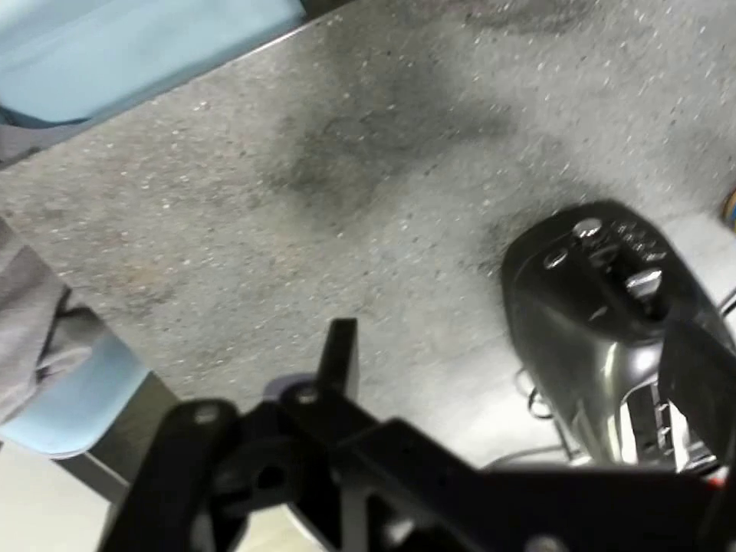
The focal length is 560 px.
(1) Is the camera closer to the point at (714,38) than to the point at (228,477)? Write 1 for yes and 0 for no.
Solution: 0
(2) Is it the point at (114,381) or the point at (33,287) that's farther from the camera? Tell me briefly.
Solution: Looks like the point at (114,381).
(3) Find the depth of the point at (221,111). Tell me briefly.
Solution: 453 mm or so.
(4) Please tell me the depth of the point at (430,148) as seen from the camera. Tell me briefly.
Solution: Roughly 495 mm.
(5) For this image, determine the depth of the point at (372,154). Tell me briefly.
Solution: Maybe 490 mm.
